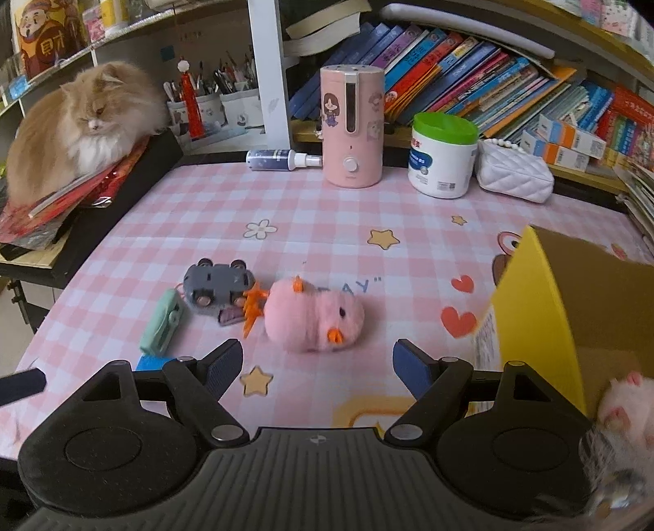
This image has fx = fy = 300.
The spot at [126, 303] has a depth from the camera of 281 mm.
The z-distance from the camera to the spot at [417, 44] is 376 mm.
Along the camera's viewing axis, the spot at [371, 350] is 236 mm out.
The distance from the camera to the spot at [479, 270] comes out to 291 mm.
For the spot at [197, 88] versus the spot at [547, 273], the deeper object is the spot at [197, 88].
The depth of the spot at [351, 192] is 404 mm.
